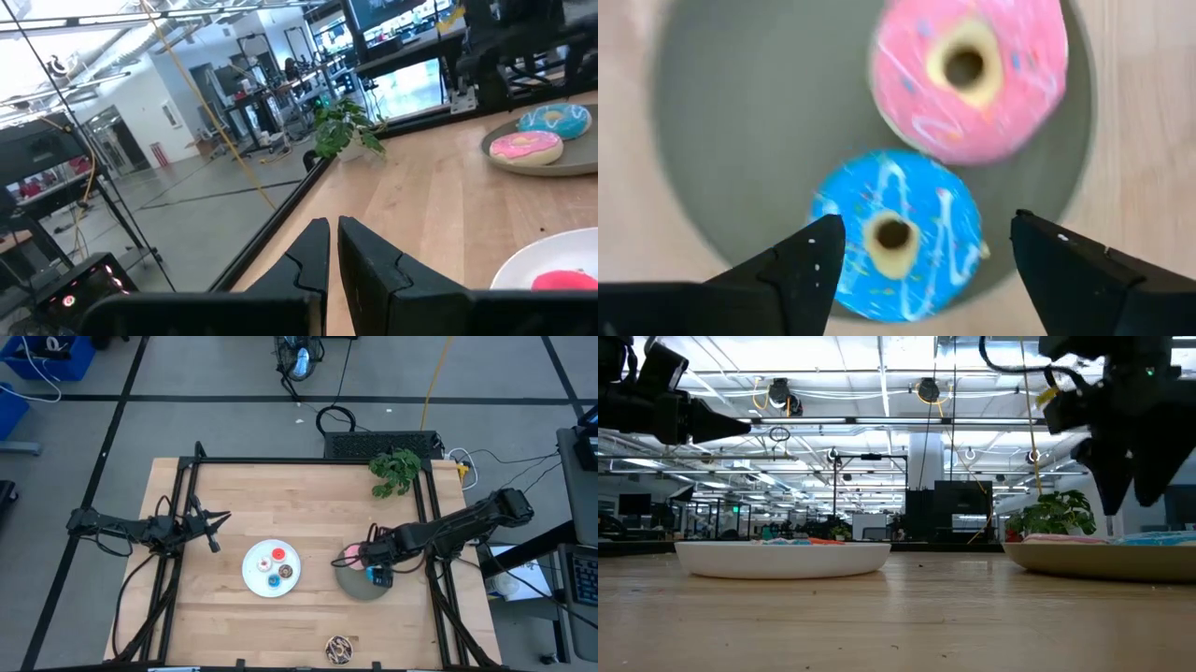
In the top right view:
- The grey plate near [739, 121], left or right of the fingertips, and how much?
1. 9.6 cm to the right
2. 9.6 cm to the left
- 2. 9.6 cm to the left
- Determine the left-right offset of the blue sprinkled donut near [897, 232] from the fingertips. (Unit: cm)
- 1.1 cm to the left
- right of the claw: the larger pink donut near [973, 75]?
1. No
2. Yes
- 2. Yes
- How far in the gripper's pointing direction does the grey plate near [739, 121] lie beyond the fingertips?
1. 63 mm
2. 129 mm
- 1. 63 mm
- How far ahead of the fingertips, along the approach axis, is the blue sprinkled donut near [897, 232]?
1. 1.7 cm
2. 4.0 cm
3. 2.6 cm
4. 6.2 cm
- 2. 4.0 cm
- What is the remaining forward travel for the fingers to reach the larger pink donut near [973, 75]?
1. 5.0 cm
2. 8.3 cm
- 1. 5.0 cm
